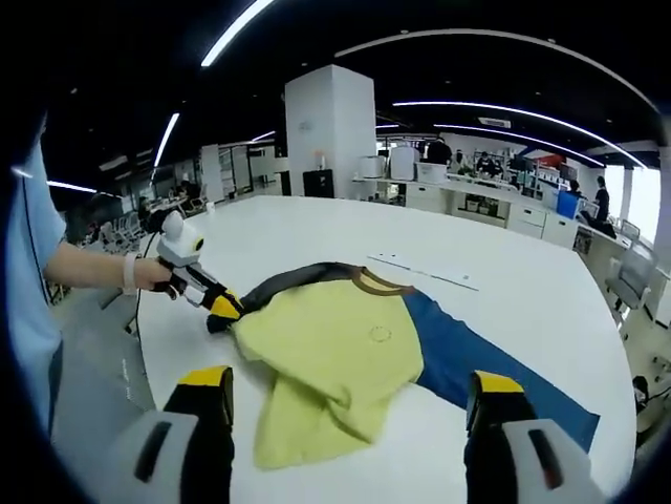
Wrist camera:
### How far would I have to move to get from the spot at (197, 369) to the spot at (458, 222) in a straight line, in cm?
roughly 102.7 centimeters

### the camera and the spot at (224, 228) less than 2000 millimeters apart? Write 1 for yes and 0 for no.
1

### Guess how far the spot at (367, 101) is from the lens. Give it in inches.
104.8 inches from the camera.

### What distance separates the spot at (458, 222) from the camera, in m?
The spot at (458, 222) sits about 0.885 meters away.

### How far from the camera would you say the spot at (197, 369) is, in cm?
26.0 centimeters, roughly.

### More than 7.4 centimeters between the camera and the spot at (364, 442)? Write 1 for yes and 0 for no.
1

